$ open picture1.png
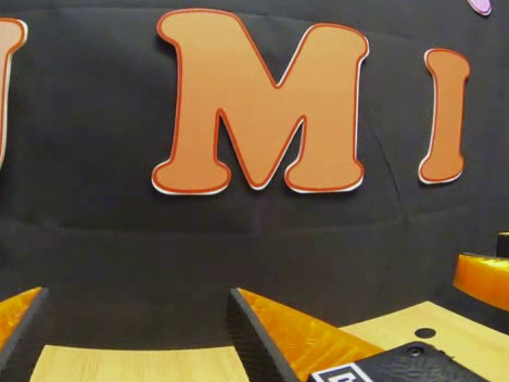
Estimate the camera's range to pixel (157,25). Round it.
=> In this image, the depth of pixel (157,25) is roughly 45 centimetres.
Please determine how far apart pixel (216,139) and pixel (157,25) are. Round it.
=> As the crow flies, pixel (216,139) to pixel (157,25) is 22 centimetres.
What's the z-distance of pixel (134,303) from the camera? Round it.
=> From the lens, pixel (134,303) is about 58 centimetres away.
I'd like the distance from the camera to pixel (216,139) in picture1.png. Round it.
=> The camera depth at pixel (216,139) in picture1.png is 51 centimetres.
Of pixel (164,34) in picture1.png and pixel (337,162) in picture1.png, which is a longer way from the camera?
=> Of the two, pixel (164,34) in picture1.png and pixel (337,162) in picture1.png, the farther is pixel (337,162) in picture1.png.
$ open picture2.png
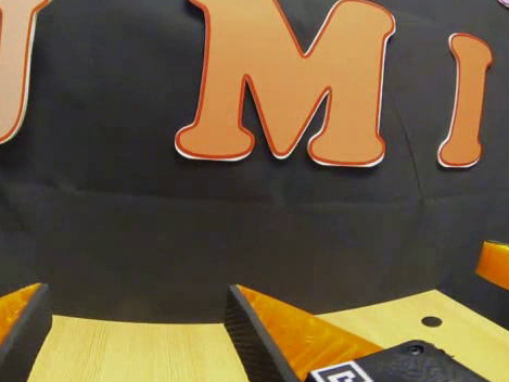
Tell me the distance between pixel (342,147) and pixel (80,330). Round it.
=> From pixel (342,147) to pixel (80,330) it is 61 centimetres.
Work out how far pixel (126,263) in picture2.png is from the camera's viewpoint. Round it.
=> Pixel (126,263) in picture2.png has a depth from the camera of 57 centimetres.
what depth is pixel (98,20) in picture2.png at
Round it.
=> The camera depth at pixel (98,20) in picture2.png is 42 centimetres.
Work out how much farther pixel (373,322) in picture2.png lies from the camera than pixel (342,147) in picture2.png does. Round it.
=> Relative to pixel (342,147) in picture2.png, pixel (373,322) in picture2.png is further back by 9 centimetres.
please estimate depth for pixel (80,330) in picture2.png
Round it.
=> The distance between the lens and pixel (80,330) in picture2.png is 57 centimetres.
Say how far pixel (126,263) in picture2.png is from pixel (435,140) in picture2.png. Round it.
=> A straight line from pixel (126,263) in picture2.png to pixel (435,140) in picture2.png would be 63 centimetres long.
